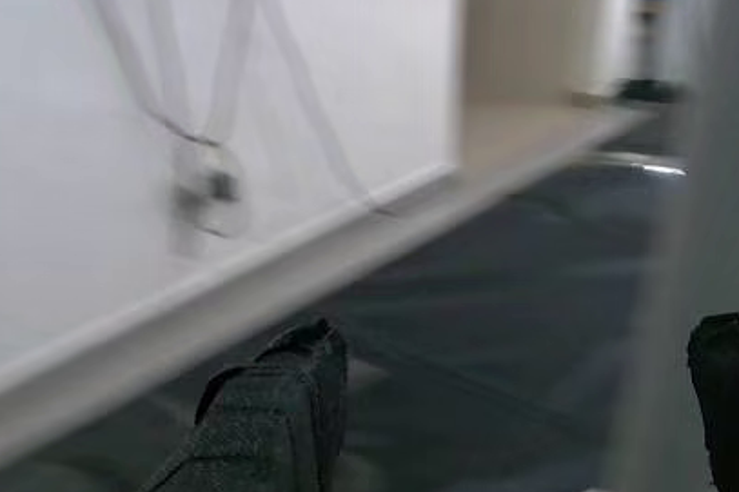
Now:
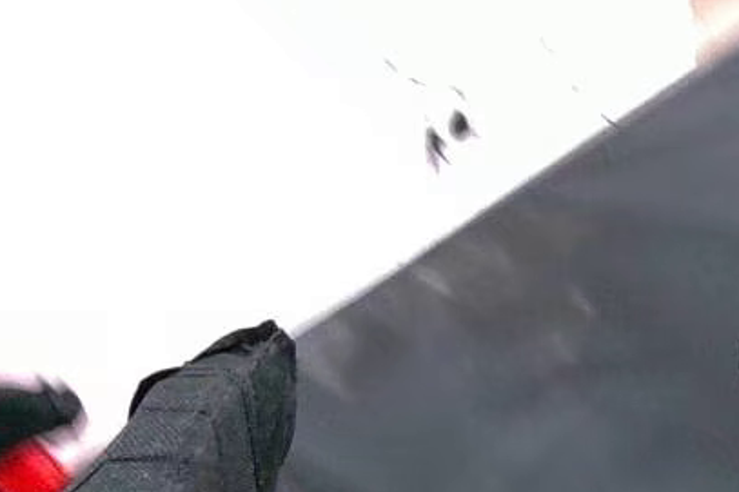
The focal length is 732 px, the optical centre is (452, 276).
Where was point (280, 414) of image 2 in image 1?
on the gripper
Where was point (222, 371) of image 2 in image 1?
on the gripper
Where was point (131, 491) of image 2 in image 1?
on the gripper
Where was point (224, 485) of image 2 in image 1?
on the gripper
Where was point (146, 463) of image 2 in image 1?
on the gripper
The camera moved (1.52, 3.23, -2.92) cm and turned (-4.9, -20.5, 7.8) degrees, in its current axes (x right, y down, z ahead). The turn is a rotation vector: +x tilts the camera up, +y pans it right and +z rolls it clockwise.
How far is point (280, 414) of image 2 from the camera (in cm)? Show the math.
In image 1: it moves with the camera, so can't triangulate
Depth by eye ≈ 9.7 cm
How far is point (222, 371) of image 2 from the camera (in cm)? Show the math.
In image 1: it moves with the camera, so can't triangulate
Depth by eye ≈ 8.4 cm
